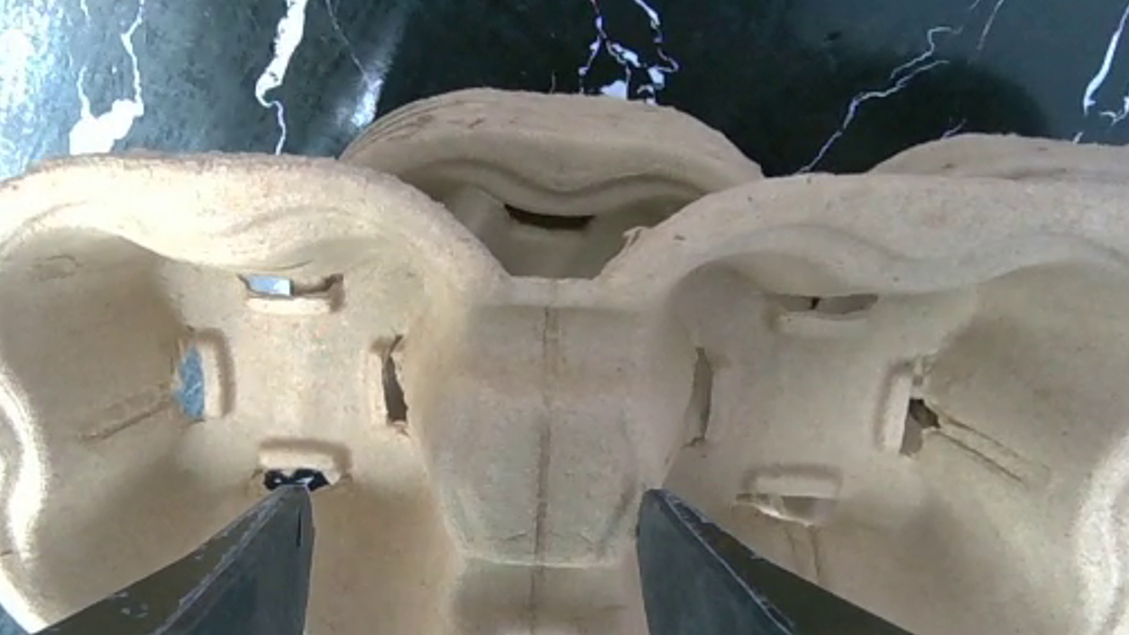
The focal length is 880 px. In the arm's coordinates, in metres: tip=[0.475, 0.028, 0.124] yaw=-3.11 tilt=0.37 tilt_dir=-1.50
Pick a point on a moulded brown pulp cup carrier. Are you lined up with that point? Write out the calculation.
Moulded brown pulp cup carrier: at (530, 313)
Going straight down, the gripper lands at: (472, 498)
Error right in the picture: about 0.009 m
Error up in the picture: about 0.034 m
Picture right, in the arm's axes = (cos(yaw), sin(yaw)) = (cos(-3.11), sin(-3.11)) = (-1.000, -0.032)
Picture up, in the arm's axes = (-sin(yaw), cos(yaw)) = (0.032, -1.000)
Move = error right * picture right + error up * picture up = 0.009 * (-1.000, -0.032) + 0.034 * (0.032, -1.000) = (-0.008, -0.034) m
New position = tip + move = (0.475, 0.028) + (-0.008, -0.034) = (0.467, -0.006) m
Length of the move = sqrt((-0.008)^2 + (-0.034)^2) = 0.035 m
Lined up (within 0.02 m)? 0.035 >= 0.02, so no
